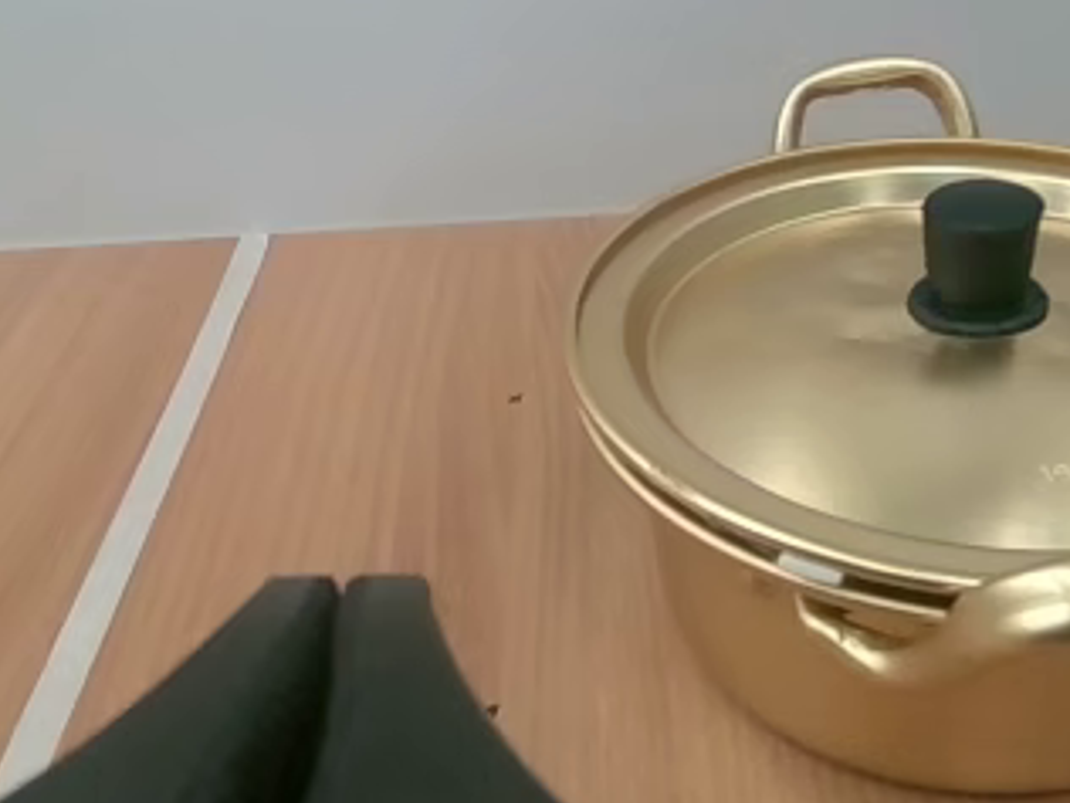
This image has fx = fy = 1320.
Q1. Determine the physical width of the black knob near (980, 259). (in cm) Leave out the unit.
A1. 2.1

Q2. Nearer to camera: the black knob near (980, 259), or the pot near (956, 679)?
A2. pot

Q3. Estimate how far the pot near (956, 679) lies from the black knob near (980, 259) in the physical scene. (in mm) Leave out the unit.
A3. 88

